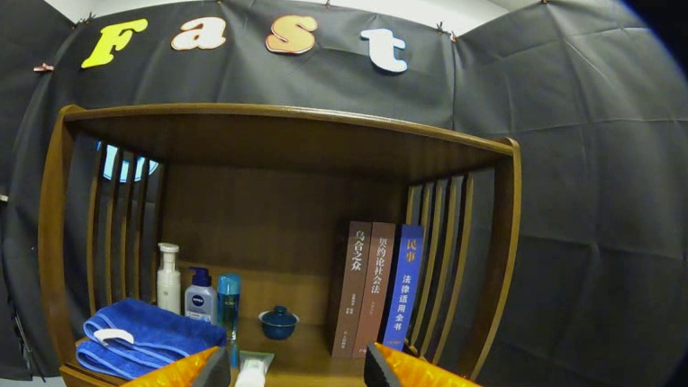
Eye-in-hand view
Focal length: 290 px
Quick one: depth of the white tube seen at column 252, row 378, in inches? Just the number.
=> 11.0
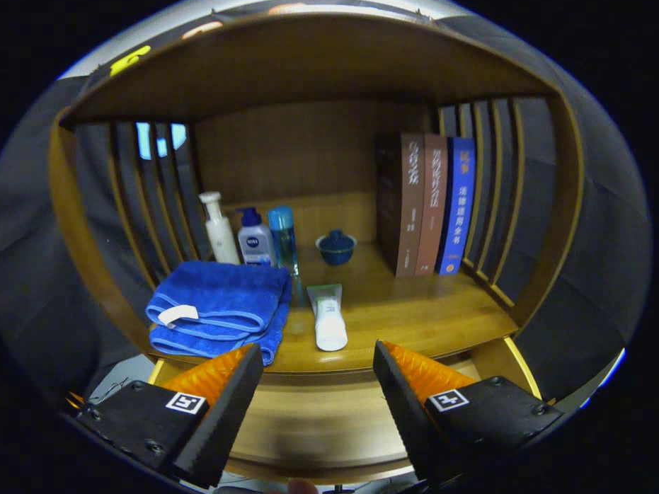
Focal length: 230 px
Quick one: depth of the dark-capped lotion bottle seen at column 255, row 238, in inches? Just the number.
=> 15.6
